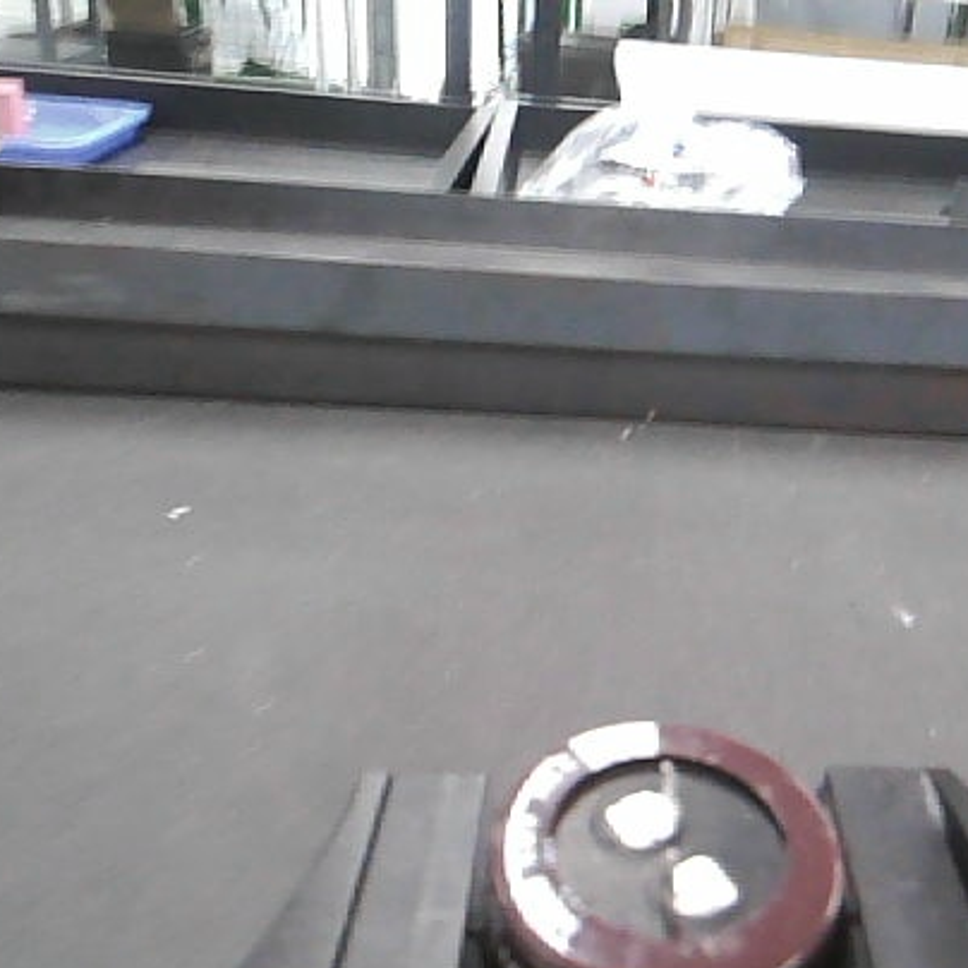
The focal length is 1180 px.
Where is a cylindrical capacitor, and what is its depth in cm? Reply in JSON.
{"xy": [667, 875], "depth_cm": 10.0}
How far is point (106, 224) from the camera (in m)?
0.900
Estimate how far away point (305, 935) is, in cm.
9.2
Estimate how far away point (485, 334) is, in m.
0.641
